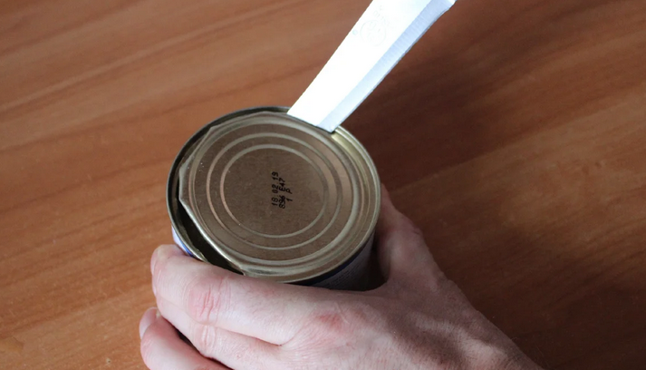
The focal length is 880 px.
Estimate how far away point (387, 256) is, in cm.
33.4
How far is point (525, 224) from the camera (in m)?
0.371
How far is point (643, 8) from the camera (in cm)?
43.2
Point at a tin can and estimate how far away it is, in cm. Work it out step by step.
Position in the image: (275, 199)
Edge pixels: (170, 170), (373, 227)
Apparent size = √((373 − 170)² + (227 − 170)²) = 211 px
Real size ≈ 7.5 cm
Distance = focal length × real size / apparent size = 880 × 7.5 / 211 = 31.3 cm
